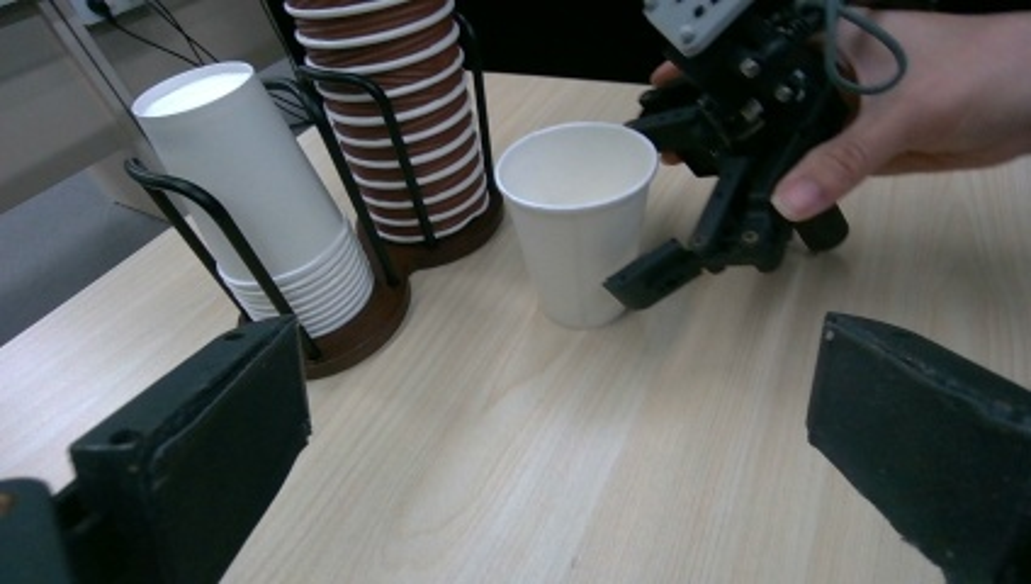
length the white cup @ (577, 166) please
Options: 5.8 centimetres | 10.5 centimetres
10.5 centimetres
Jaw opening for the white cup @ (577, 166)?
Options: 12.4 centimetres | 23.9 centimetres | 6.4 centimetres
6.4 centimetres
Tell me the distance from the viewpoint to the white cup @ (577, 166).
Options: 19.8 centimetres | 39.4 centimetres | 27.9 centimetres
27.9 centimetres
